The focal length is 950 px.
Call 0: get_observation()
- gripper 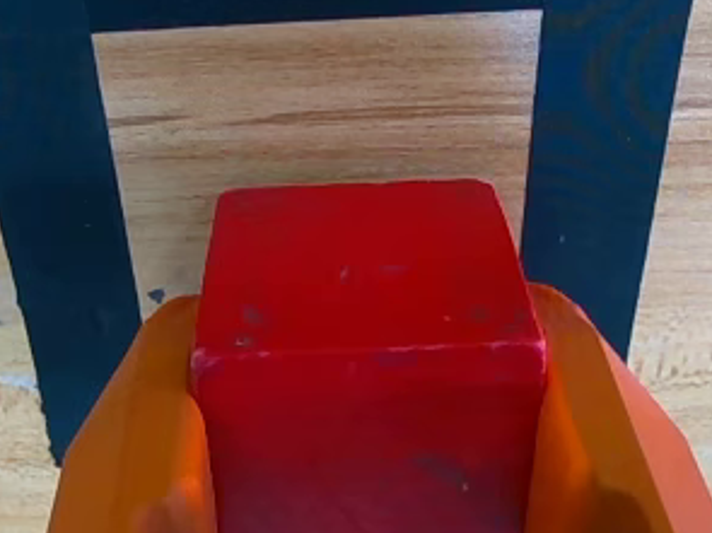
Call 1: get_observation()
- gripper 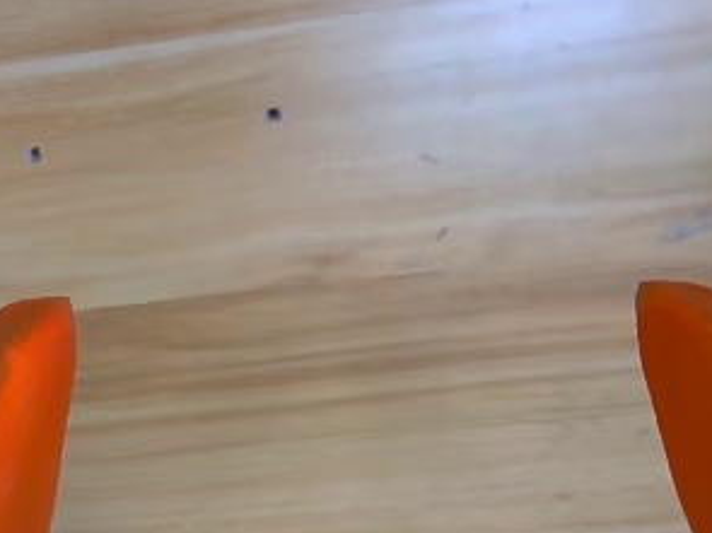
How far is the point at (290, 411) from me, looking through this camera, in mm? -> 307 millimetres, roughly.
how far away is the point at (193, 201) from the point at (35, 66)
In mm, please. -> My estimate is 56 millimetres.
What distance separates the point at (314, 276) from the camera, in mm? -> 280 millimetres.
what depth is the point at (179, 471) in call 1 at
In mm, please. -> The camera is 320 millimetres from the point at (179, 471) in call 1.
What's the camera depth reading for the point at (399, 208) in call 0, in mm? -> About 129 millimetres from the camera.
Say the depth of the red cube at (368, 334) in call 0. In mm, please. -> About 108 millimetres from the camera.
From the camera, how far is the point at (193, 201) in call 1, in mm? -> Roughly 266 millimetres from the viewpoint.
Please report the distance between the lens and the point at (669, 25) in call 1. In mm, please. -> 242 millimetres.
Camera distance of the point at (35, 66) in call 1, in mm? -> The point at (35, 66) in call 1 sits about 245 millimetres away.
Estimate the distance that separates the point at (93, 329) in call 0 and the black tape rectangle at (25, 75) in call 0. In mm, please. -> 45 millimetres
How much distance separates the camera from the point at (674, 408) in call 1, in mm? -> The depth is 130 millimetres.
